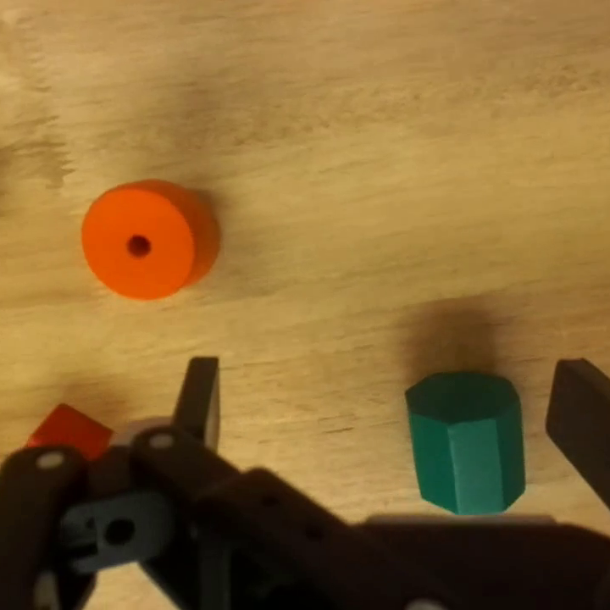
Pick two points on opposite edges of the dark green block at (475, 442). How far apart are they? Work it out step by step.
Actual size ≈ 3.8 cm
Edge pixels: (411, 447), (523, 439)
Apparent size = √((523 - 411)² + (447 - 439)²) = 112 px
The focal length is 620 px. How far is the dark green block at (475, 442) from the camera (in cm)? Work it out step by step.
Distance = focal length × actual size / apparent size = 620 × 3.8 / 112 = 21.0 cm
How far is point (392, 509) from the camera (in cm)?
26.2
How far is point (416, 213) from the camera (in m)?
0.220
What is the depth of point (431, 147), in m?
0.212
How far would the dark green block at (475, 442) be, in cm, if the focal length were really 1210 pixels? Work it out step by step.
Distance = focal length × actual size / apparent size = 1210 × 3.8 / 112 = 41.1 cm
